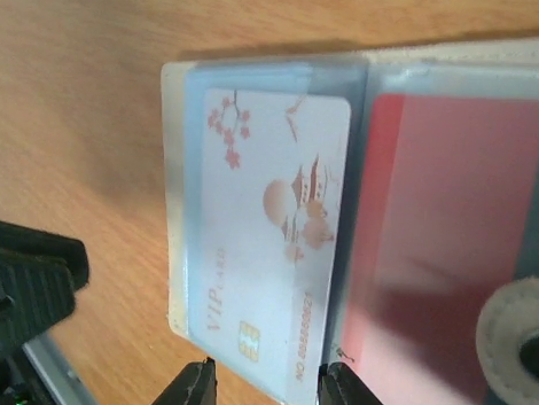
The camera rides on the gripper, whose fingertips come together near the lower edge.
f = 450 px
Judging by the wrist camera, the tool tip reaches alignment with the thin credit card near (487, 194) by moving up.
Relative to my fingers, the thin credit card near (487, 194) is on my right.
